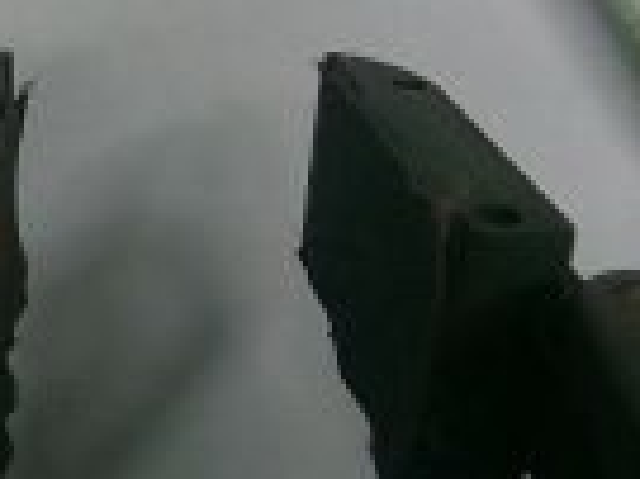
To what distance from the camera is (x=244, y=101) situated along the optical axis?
0.495 feet

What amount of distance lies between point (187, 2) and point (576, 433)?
93mm

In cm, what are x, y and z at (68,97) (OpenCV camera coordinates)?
(-3.5, -2.0, 14.3)

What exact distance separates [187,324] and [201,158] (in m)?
0.02

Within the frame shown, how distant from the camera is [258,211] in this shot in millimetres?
149

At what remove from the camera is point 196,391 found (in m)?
0.14

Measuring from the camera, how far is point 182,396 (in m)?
0.14

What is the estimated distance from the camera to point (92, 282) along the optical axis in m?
0.14

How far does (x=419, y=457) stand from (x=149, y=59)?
0.08 metres

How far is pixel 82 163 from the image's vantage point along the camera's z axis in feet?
0.47

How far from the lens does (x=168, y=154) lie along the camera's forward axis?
146mm

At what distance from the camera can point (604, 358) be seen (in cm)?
7.5

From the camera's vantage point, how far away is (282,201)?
0.15 metres

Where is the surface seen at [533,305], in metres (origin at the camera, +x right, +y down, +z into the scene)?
(0.015, 0.005, 0.083)

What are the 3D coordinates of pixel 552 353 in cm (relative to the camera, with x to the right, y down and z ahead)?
(1.6, 0.8, 8.3)

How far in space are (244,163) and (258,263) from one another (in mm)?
14
